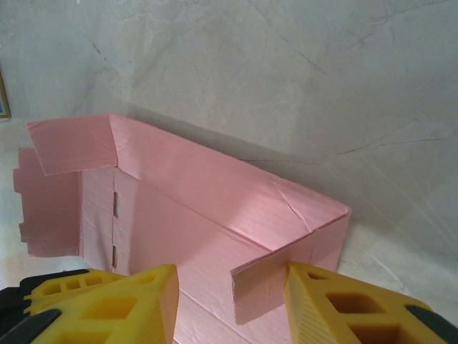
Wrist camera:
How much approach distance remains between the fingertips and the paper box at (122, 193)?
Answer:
It's 9.9 centimetres.
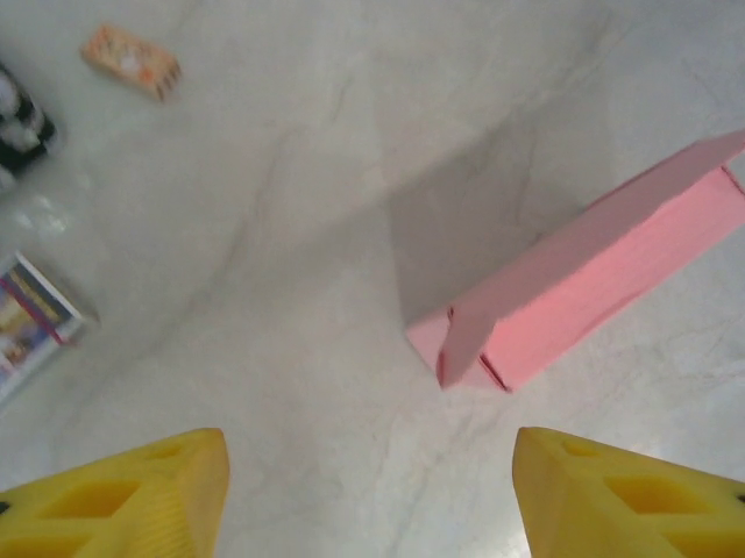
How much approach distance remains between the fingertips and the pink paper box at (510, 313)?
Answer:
It's 6.5 centimetres.
